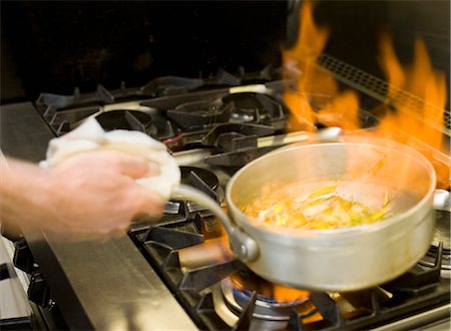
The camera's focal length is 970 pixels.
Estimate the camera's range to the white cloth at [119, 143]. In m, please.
1.14

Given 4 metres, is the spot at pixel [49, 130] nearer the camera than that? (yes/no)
yes

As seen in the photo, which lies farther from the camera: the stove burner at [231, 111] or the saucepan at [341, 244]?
stove burner

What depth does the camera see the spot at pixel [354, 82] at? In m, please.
1.92

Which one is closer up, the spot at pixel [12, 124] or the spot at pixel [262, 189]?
spot at pixel [262, 189]

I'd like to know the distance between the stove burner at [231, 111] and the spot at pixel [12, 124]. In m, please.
0.41

